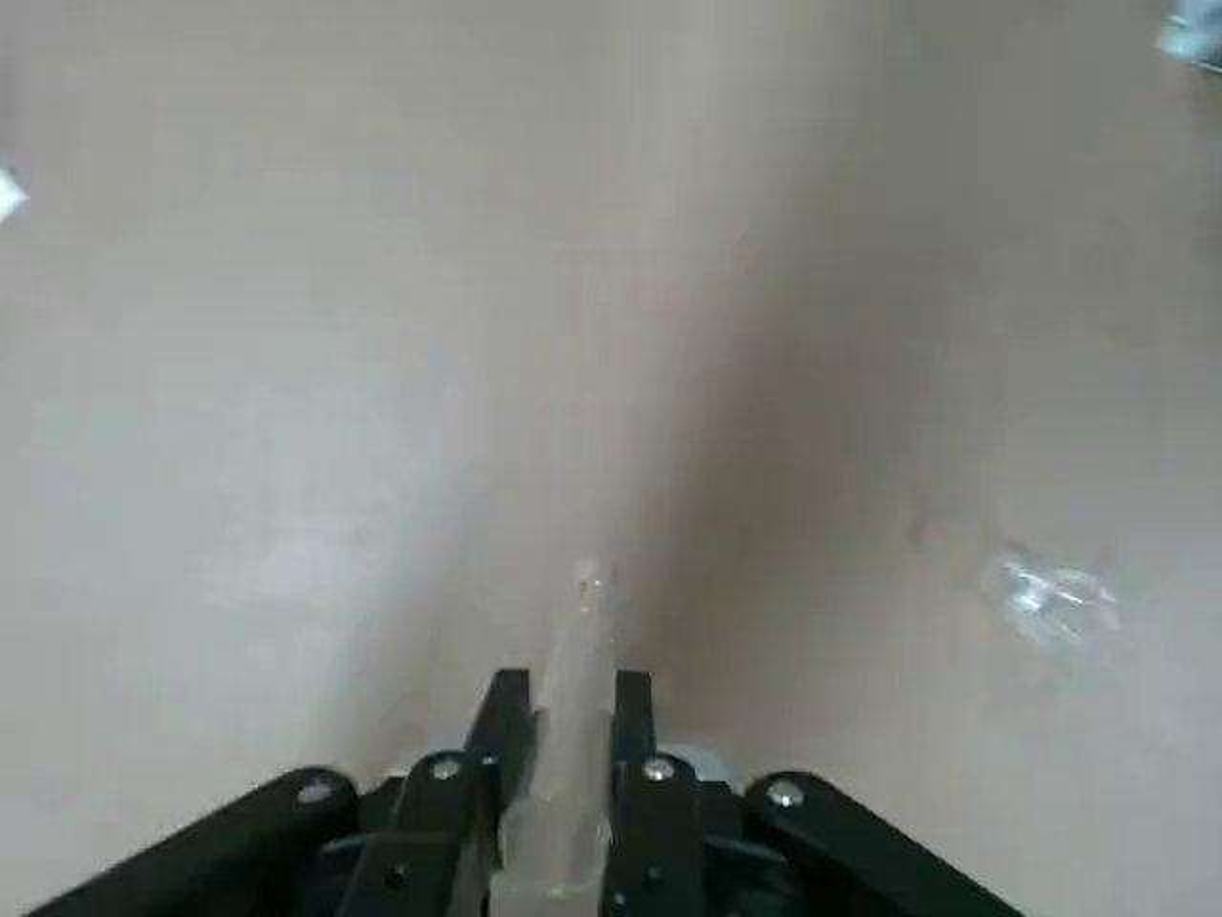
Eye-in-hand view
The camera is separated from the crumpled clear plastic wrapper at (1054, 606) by 47.0 cm.
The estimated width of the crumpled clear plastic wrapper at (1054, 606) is 5.4 cm.
